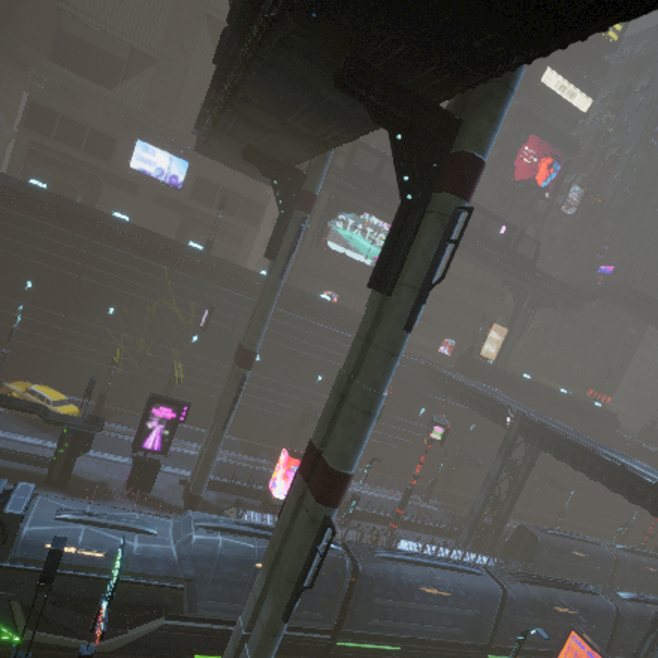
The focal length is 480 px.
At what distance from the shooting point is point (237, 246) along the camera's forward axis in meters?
53.3

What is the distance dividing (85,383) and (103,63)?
3113 centimetres

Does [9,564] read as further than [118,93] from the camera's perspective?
No

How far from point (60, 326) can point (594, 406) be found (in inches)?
2212

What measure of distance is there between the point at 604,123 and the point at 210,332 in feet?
202

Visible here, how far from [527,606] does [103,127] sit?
5189cm

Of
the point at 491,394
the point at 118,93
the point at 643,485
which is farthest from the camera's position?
the point at 118,93

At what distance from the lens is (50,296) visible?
114 ft

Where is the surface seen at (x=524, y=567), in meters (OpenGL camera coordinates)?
(13.27, -16.34, -32.03)

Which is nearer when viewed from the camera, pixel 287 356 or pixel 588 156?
pixel 287 356

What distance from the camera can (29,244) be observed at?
33.8 m

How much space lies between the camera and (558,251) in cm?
6688

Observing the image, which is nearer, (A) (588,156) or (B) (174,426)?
(B) (174,426)

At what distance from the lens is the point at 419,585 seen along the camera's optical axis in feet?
65.8

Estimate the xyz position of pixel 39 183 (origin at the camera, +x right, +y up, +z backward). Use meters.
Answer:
(-21.12, 10.51, -35.00)

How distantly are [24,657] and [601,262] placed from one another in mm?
72235

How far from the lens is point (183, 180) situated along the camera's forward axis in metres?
50.0

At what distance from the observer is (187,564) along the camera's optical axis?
57.6ft

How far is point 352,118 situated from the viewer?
53.0ft

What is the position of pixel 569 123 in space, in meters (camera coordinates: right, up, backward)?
(28.82, 24.53, -60.29)

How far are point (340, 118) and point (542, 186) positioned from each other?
48.7 m

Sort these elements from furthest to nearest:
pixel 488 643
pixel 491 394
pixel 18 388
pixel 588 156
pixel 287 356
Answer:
1. pixel 588 156
2. pixel 287 356
3. pixel 491 394
4. pixel 18 388
5. pixel 488 643

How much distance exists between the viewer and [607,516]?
60.4 meters
